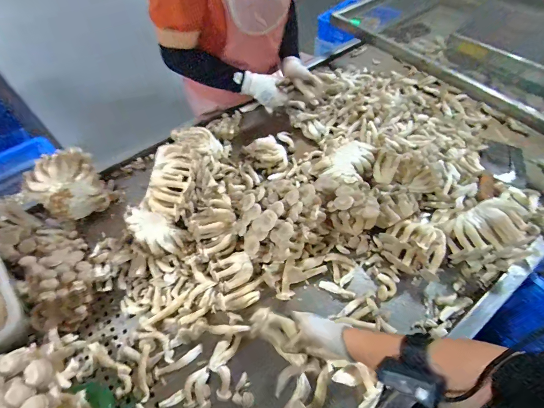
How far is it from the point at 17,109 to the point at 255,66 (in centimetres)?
116.3

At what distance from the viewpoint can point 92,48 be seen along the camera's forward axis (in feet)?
4.208

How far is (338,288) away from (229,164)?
459 millimetres

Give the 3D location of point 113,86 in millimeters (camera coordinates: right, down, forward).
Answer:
(-727, -542, 1391)

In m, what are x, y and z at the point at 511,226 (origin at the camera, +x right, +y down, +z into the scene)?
(0.491, 0.045, 0.620)

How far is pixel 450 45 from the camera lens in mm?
1147

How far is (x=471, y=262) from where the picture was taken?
0.661 meters

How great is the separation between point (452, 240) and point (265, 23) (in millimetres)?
724

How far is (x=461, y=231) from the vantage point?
633 mm

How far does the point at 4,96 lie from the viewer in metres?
1.284

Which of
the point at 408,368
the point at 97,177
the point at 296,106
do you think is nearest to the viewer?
the point at 408,368

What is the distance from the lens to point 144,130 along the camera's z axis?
152.9 centimetres

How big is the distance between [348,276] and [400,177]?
33.2cm

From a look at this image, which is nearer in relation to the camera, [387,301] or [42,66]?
[387,301]

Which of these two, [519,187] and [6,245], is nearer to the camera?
[6,245]

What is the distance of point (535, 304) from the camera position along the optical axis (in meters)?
0.721

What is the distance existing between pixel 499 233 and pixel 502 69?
706 millimetres

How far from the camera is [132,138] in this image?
154.5 cm

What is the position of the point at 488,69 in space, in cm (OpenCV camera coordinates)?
(77.5, -48.3, 107.5)

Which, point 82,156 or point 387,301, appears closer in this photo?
point 387,301

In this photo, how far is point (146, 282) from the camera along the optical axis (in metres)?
0.674

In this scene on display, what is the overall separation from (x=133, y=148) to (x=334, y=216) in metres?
1.294

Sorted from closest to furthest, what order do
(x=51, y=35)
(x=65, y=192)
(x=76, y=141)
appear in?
(x=65, y=192), (x=51, y=35), (x=76, y=141)
